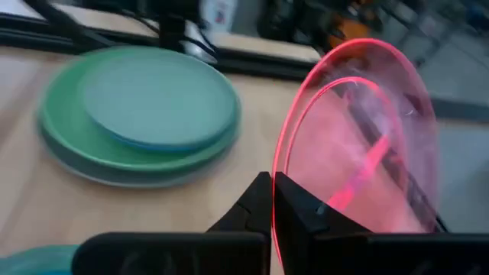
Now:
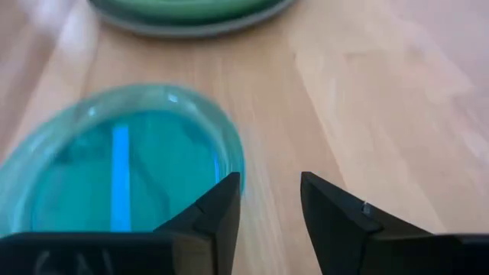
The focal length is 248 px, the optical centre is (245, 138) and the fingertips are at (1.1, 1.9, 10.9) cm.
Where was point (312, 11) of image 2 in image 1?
[241, 165]
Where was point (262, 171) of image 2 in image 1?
out of view
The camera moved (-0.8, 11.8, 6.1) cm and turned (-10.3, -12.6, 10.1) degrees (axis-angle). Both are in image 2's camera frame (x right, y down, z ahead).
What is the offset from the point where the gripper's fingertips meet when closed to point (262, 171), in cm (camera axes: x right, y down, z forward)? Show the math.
Same point in image 1: out of view, so can't triangulate
Depth ≈ 16.4 cm
Right of the camera = (x − centre x) × depth / focal length = (262 − 245) × 16.4 / 248 = 1.1 cm
Down from the camera = (y − centre y) × depth / focal length = (171 − 138) × 16.4 / 248 = 2.2 cm
From the fingertips = (right, down, depth) − fingertips = (1.1, 2.2, 16.4) − (1.1, 1.9, 10.9) = (0.0, 0.3, 5.5) cm
Is that point where the fingertips would close? no
